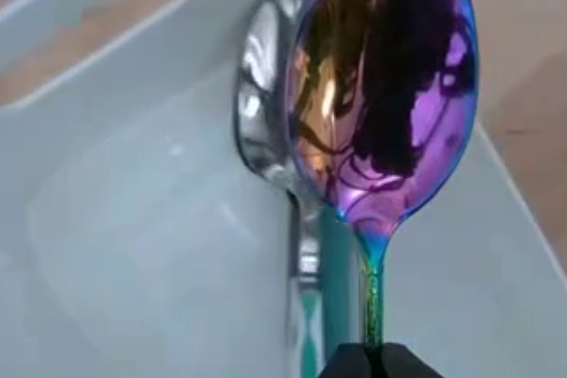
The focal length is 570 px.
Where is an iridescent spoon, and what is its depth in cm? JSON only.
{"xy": [384, 55], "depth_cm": 9.0}
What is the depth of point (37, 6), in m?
0.175
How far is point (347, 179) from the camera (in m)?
0.099
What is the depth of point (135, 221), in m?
0.179
